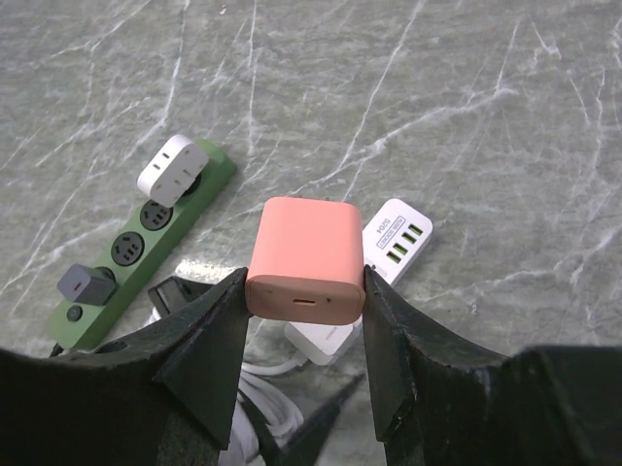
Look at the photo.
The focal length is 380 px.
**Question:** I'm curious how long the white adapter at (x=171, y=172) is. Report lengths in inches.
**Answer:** 2.4 in

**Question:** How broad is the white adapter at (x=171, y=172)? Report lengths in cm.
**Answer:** 4.3 cm

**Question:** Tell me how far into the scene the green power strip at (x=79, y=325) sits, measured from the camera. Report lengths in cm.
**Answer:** 36.9 cm

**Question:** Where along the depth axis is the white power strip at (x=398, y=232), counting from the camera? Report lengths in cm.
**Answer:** 33.6 cm

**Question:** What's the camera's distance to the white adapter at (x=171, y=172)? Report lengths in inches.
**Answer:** 13.4 in

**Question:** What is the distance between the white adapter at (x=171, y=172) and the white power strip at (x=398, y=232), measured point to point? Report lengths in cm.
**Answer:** 20.9 cm

